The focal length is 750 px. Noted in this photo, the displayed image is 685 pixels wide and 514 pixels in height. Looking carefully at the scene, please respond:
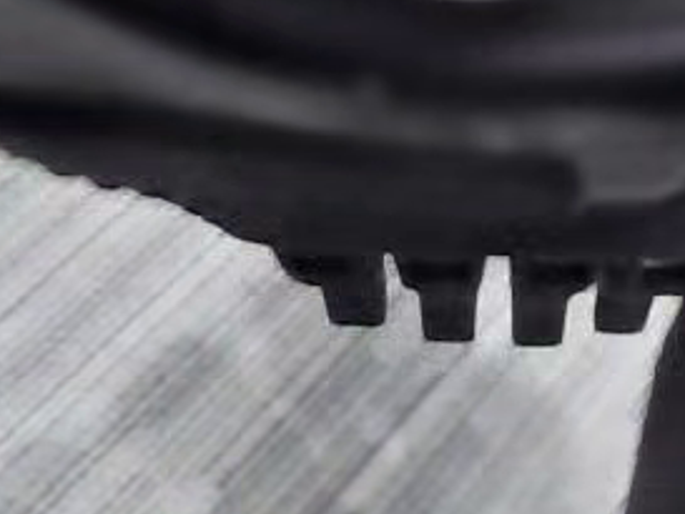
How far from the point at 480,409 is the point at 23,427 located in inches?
12.90

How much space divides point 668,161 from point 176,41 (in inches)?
1.37

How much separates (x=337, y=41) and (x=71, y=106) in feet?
0.07

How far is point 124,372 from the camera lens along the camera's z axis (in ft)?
1.94

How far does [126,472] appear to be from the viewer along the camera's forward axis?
573 millimetres

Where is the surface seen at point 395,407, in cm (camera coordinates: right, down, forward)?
(3.9, 11.6, 57.9)

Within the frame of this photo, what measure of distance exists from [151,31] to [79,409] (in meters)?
0.57

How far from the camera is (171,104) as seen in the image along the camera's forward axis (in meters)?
0.06

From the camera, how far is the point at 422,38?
0.05m

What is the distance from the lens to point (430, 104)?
0.176ft

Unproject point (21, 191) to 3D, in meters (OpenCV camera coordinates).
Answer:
(-0.226, -0.042, 0.629)

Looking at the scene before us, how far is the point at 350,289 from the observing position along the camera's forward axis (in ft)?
0.38

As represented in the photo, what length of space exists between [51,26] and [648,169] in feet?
0.14

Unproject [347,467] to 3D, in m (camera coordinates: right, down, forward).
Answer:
(0.002, 0.160, 0.568)

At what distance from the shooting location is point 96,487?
572 mm

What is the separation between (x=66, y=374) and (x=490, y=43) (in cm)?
58.8

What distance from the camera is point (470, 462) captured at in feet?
1.86

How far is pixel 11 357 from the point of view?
598 millimetres
